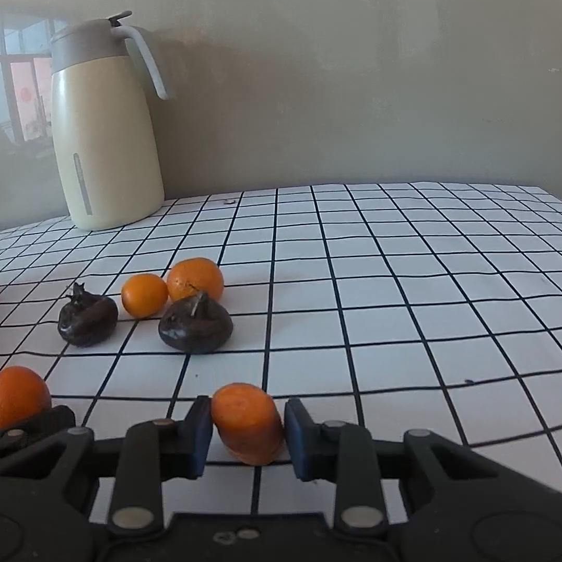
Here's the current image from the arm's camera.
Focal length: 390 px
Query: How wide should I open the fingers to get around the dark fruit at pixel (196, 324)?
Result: 37 mm.
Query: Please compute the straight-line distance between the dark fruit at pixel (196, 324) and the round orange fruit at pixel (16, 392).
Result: 108 mm.
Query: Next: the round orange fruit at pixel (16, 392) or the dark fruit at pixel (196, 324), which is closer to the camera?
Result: The round orange fruit.
